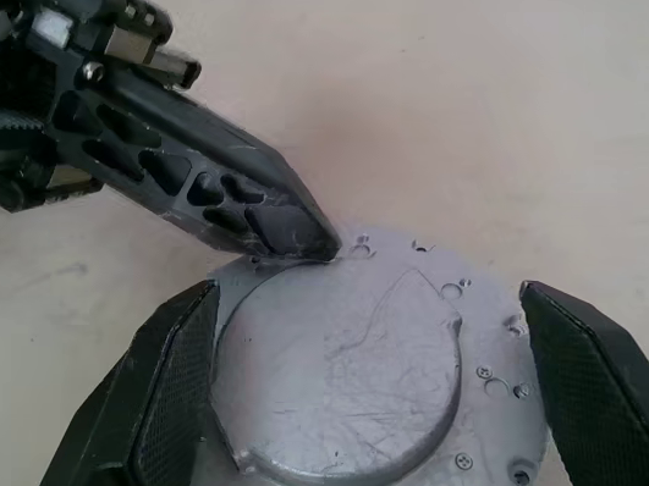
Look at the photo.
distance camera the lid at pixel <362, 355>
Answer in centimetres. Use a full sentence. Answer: The lid at pixel <362, 355> appears at a camera distance of 9.9 centimetres.
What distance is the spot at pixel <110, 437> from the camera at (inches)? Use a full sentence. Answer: In camera coordinates, the spot at pixel <110, 437> has a depth of 2.5 inches.
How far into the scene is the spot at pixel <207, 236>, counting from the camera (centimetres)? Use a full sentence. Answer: In camera coordinates, the spot at pixel <207, 236> has a depth of 12.0 centimetres.
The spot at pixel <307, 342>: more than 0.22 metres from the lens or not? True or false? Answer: false
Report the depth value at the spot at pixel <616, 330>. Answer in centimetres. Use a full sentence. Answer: In camera coordinates, the spot at pixel <616, 330> has a depth of 7.9 centimetres.
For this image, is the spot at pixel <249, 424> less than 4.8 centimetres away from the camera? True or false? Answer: false
